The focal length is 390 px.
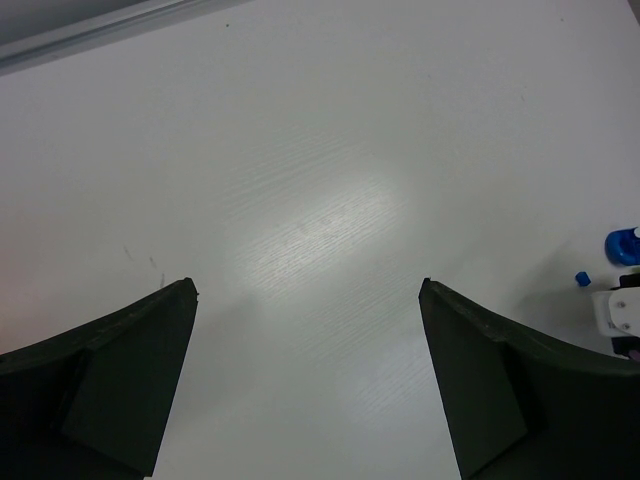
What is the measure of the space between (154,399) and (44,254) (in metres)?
0.269

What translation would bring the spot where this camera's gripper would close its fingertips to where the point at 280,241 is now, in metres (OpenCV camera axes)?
(-0.035, -0.018, 0.225)

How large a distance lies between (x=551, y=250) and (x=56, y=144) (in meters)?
0.533

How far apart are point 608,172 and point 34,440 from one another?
0.641 m

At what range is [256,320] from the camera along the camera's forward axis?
14.14 inches

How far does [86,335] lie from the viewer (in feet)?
0.300

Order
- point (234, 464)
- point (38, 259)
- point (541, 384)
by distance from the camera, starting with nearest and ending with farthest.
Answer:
point (541, 384)
point (38, 259)
point (234, 464)

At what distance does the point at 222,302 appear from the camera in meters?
0.352

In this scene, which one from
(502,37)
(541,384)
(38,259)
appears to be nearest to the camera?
(541,384)

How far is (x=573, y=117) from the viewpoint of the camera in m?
0.515

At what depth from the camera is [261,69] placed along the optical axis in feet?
1.275

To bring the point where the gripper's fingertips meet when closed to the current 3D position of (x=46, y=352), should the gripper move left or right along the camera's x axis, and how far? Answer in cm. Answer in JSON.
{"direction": "left", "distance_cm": 5.1}

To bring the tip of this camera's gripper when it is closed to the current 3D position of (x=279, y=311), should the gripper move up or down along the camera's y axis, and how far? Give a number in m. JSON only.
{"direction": "down", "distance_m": 0.048}

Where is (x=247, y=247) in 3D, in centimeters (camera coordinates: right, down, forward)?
(-7.1, 0.6, 36.4)

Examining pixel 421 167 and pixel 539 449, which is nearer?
pixel 539 449

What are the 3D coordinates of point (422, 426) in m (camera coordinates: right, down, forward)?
(0.100, 0.189, 0.396)

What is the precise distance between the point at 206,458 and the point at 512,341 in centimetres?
32.9

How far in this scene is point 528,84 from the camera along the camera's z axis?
497mm

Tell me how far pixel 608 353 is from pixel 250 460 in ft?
1.466

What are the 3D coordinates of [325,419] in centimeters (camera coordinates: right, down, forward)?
(0.2, 16.8, 36.7)

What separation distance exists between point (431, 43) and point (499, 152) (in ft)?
0.498

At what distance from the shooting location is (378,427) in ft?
1.252

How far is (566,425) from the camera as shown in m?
0.061

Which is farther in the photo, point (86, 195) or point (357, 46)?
point (357, 46)

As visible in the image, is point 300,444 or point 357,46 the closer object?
point 300,444

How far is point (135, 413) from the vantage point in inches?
4.06

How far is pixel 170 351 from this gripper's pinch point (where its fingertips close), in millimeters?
52
